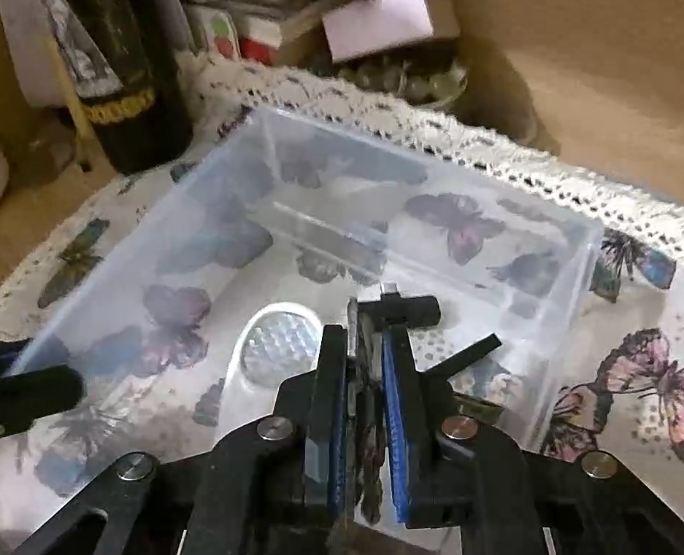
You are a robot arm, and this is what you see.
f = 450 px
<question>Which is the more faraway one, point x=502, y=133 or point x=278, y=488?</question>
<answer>Comparing point x=502, y=133 with point x=278, y=488, the object at greater depth is point x=502, y=133.</answer>
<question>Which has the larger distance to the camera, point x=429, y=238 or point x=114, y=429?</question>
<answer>When point x=429, y=238 and point x=114, y=429 are compared by camera distance, the farther is point x=429, y=238.</answer>
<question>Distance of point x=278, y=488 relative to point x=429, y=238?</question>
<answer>The direct distance between point x=429, y=238 and point x=278, y=488 works out to 17.9 centimeters.</answer>
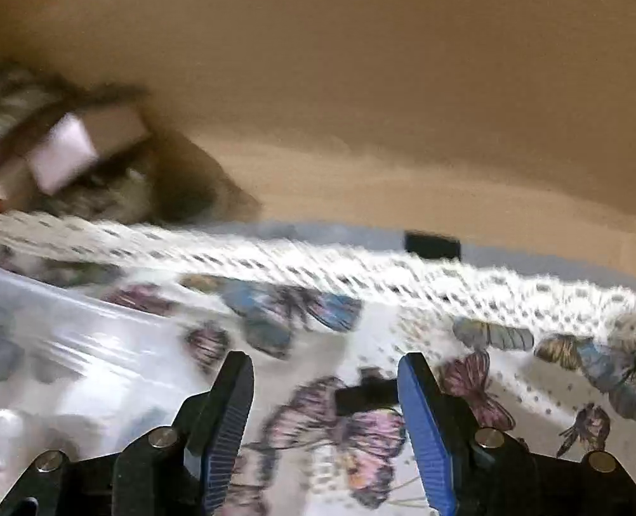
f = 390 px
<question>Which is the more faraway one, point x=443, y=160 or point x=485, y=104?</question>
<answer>Comparing point x=443, y=160 with point x=485, y=104, the object at greater depth is point x=443, y=160.</answer>
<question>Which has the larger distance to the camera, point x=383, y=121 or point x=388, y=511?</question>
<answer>When point x=383, y=121 and point x=388, y=511 are compared by camera distance, the farther is point x=383, y=121.</answer>
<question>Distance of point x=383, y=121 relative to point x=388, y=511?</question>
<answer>The direct distance between point x=388, y=511 and point x=383, y=121 works out to 23.9 centimeters.</answer>
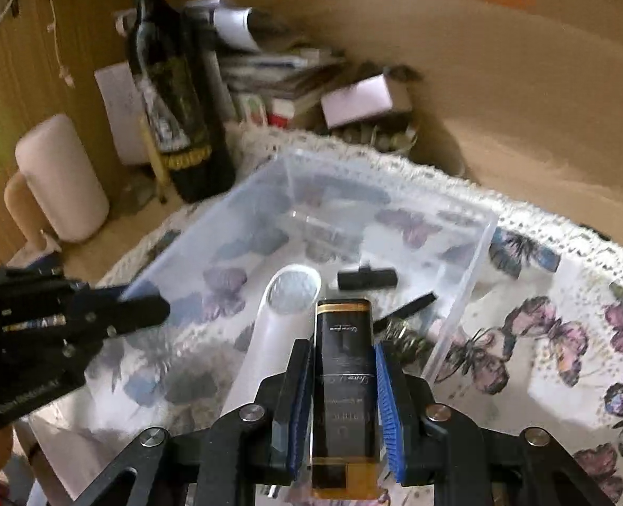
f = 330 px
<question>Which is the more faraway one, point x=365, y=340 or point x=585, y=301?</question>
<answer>Comparing point x=365, y=340 with point x=585, y=301, the object at greater depth is point x=585, y=301.</answer>
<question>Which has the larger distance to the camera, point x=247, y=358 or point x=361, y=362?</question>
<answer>When point x=247, y=358 and point x=361, y=362 are compared by camera distance, the farther is point x=247, y=358.</answer>
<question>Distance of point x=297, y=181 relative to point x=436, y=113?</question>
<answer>The direct distance between point x=436, y=113 and point x=297, y=181 works out to 18.7 centimeters.</answer>
